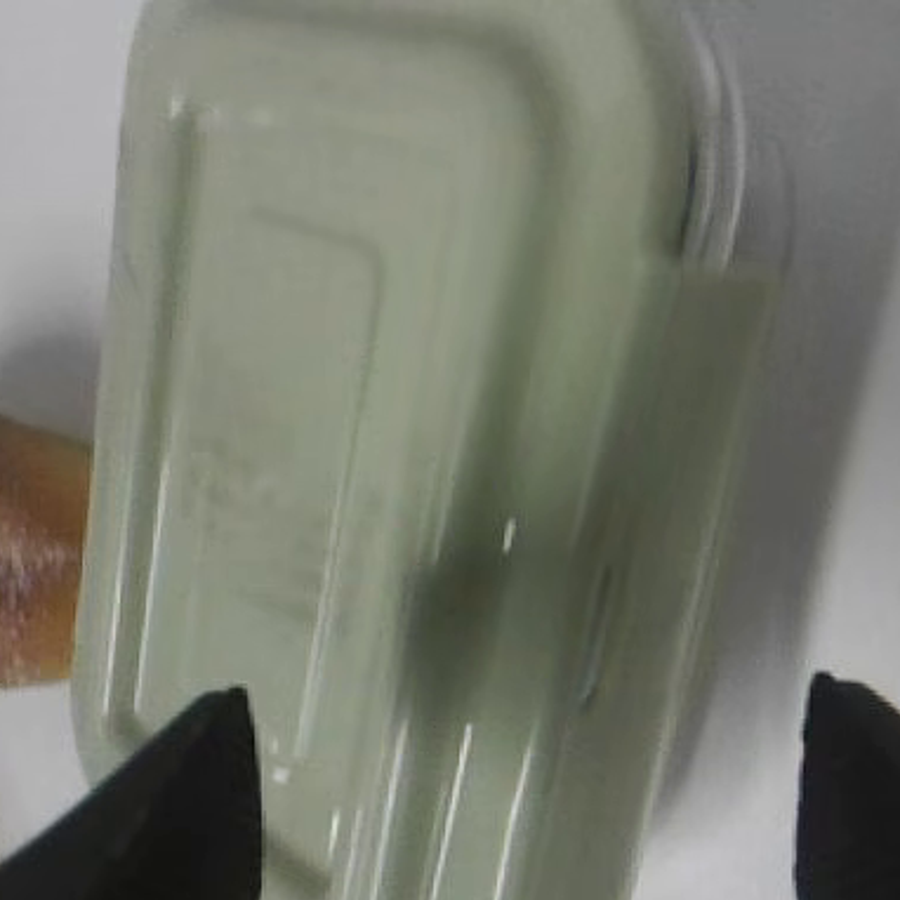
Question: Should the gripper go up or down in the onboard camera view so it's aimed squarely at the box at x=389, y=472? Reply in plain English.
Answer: To aim directly at the box at x=389, y=472, the end effector must shift, in its own camera frame, up.

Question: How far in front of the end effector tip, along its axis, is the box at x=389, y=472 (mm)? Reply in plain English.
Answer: In the gripper's forward direction, the gap from the tips to the box at x=389, y=472 measures 43 mm.

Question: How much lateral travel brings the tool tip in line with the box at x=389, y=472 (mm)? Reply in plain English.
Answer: The sideways correction needed to align the end effector with the box at x=389, y=472 is 17 mm to the left.

